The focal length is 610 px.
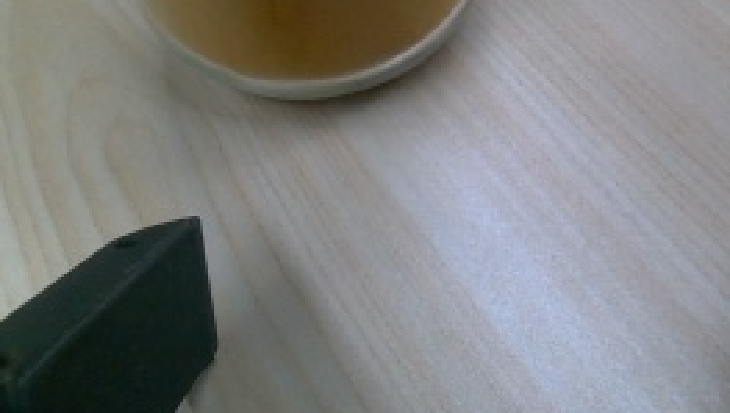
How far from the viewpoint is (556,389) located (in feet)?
0.346

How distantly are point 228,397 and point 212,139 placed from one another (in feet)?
0.188

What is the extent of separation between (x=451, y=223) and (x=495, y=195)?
0.011 m

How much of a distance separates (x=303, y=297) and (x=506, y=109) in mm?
61

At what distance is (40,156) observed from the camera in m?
0.144

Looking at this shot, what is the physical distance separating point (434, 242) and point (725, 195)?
0.204 feet

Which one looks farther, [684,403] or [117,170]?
[117,170]

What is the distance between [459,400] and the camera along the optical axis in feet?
0.351

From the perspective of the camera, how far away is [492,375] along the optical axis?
108 mm

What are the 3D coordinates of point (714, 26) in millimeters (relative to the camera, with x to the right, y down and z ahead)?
(85, -44, 135)

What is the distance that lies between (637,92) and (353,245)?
0.238ft

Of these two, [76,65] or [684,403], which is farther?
[76,65]

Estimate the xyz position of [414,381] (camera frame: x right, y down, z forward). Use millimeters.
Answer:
(9, 32, 110)

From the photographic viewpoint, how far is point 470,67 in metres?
0.140

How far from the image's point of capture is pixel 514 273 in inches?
4.59

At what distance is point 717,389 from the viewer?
102mm

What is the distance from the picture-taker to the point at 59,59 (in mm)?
157

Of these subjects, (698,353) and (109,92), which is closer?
(698,353)

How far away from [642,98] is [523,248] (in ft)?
0.153

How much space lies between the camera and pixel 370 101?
0.459ft

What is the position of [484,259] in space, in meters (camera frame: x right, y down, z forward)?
(0.024, 0.011, 0.119)
